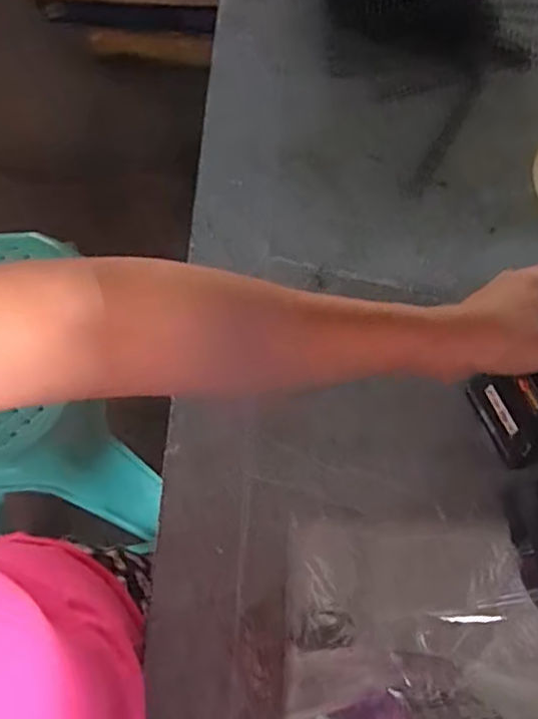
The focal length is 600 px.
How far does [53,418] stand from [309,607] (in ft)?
1.567

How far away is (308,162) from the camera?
0.533 m

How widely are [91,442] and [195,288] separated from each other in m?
0.494

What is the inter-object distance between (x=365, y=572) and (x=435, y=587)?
2.03 inches

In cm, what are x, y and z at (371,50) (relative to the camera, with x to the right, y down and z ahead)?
(9.8, -28.4, 59.1)

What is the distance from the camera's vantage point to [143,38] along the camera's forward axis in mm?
1707

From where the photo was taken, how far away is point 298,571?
1.387 feet

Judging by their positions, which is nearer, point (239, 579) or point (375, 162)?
point (239, 579)

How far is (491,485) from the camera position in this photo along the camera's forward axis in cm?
43.1

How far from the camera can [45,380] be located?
1.006ft

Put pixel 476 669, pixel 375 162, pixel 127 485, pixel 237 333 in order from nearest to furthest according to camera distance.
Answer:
pixel 237 333, pixel 476 669, pixel 375 162, pixel 127 485

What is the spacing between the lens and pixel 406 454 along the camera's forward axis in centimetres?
45.1

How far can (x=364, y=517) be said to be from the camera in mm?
436

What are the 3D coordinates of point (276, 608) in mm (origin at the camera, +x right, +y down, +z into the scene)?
(5, 177, 412)

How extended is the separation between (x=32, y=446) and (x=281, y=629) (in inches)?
18.34

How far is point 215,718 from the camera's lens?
0.385 metres

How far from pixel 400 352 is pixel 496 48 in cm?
41.5

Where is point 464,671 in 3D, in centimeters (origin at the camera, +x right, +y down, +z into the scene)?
(13.5, 21.6, 38.3)

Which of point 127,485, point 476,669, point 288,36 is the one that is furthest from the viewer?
point 127,485

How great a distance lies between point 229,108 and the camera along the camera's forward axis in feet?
1.889

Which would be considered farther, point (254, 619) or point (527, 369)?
point (254, 619)

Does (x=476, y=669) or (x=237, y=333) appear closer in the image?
(x=237, y=333)

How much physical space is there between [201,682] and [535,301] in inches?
12.91
